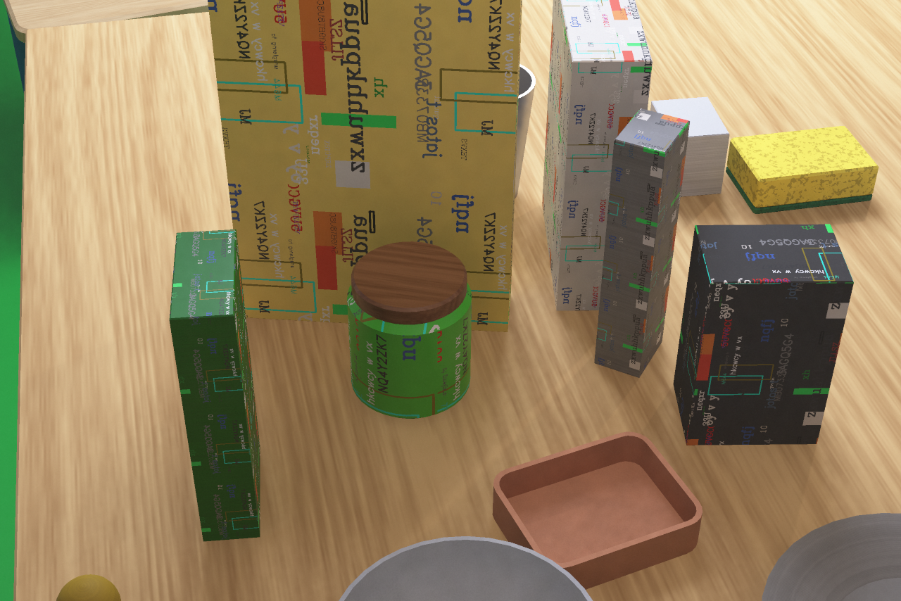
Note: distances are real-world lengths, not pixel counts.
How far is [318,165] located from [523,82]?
0.267m

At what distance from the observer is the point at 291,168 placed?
1.030 m

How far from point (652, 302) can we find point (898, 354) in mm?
212

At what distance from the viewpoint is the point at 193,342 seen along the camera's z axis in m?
0.829

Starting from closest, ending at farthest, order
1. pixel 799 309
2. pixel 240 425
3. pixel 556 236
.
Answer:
pixel 240 425, pixel 799 309, pixel 556 236

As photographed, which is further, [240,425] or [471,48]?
[471,48]

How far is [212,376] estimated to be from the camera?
2.779 ft

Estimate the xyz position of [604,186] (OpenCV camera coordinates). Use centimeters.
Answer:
(11.6, -8.6, 105.8)

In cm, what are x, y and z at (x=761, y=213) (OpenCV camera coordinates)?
(27.6, -7.7, 124.2)

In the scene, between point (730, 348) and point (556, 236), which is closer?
point (730, 348)

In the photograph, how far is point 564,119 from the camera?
1.053 m

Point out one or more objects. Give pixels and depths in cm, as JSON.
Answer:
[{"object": "jar", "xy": [410, 329], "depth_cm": 97.4}, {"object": "box", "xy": [760, 333], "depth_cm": 94.5}]

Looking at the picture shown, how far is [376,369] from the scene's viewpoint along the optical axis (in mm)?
1001

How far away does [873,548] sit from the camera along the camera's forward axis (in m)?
0.918

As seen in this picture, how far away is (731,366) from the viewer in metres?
0.963

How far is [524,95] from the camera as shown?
1178 mm

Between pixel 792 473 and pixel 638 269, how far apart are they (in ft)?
0.593

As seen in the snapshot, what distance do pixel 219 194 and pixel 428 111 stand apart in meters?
0.335
